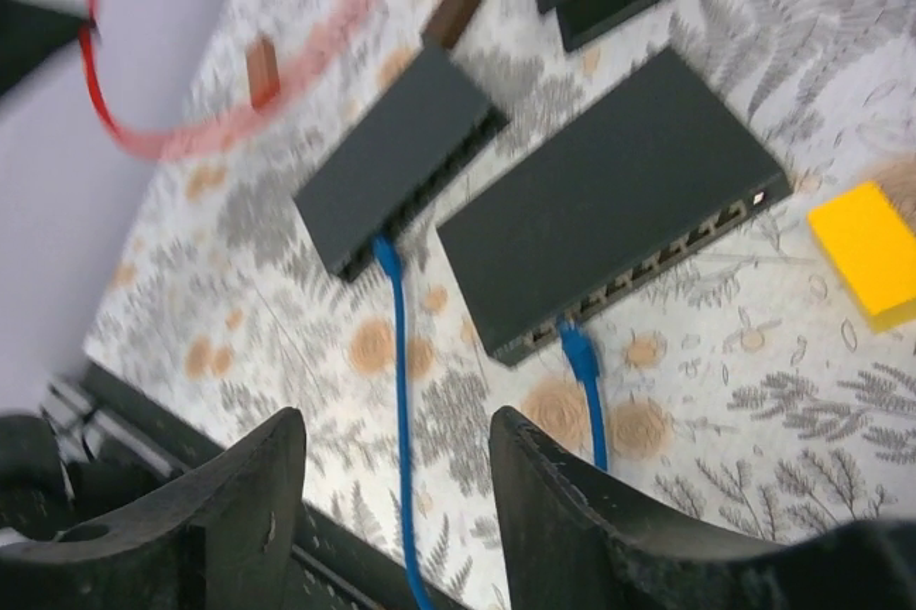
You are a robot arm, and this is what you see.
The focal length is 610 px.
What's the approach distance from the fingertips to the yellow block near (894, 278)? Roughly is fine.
0.08 m

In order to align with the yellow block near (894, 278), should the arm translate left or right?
right

